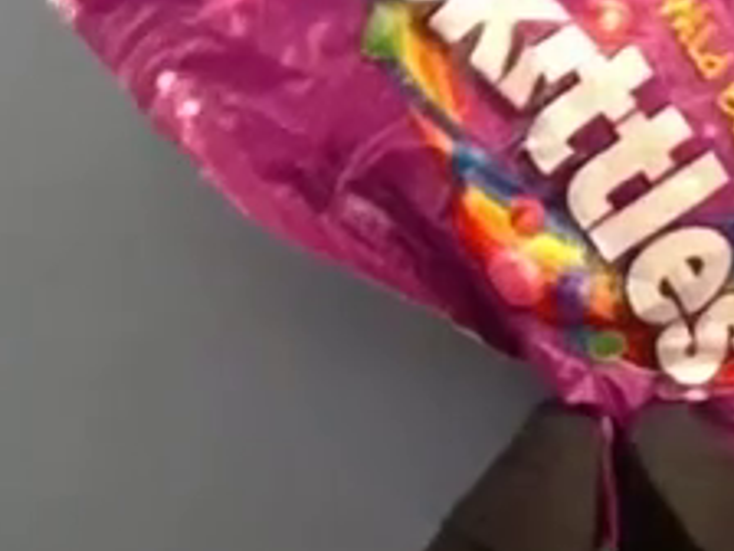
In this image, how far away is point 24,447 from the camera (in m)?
0.097

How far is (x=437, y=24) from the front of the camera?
0.278ft

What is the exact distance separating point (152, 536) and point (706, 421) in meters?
0.050

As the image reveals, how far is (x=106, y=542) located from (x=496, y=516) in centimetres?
3.9

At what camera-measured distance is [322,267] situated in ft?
0.311

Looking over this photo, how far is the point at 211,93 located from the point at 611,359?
0.041m

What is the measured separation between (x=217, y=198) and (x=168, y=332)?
0.012 m

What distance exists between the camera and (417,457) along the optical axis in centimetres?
9.4

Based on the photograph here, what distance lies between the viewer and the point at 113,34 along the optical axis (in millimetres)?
85

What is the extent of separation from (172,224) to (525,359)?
0.033 metres

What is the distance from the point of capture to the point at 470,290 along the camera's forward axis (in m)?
0.091

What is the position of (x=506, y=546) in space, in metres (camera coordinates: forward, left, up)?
(0.071, -0.010, -0.018)

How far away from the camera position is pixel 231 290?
95mm

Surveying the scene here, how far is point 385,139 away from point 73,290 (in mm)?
31

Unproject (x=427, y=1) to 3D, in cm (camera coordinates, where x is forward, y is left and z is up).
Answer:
(8.4, -0.5, 2.2)

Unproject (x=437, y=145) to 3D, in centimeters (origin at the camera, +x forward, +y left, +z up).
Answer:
(8.7, -0.6, 1.1)

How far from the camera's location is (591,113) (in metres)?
0.086

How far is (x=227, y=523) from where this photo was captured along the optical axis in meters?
0.096
